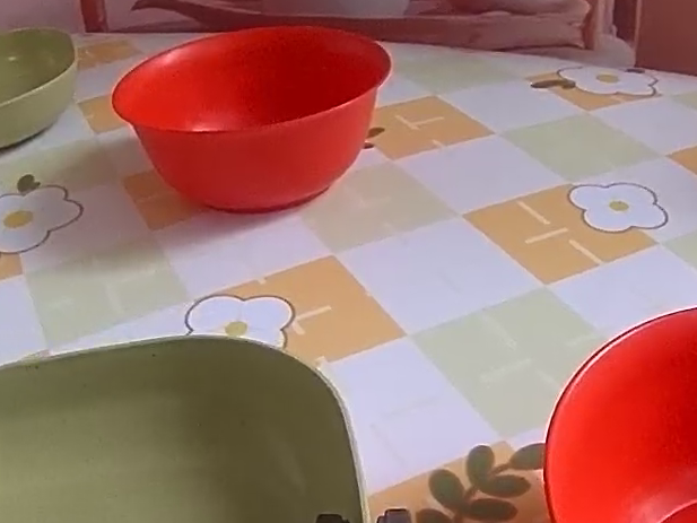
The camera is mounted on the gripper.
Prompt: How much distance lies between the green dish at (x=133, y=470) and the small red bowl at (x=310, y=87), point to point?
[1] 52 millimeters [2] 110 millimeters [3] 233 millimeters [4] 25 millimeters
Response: [3]

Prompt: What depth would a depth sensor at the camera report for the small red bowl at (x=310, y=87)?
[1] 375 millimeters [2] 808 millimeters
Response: [1]

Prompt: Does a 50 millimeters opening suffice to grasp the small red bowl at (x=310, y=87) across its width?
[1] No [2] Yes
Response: [1]

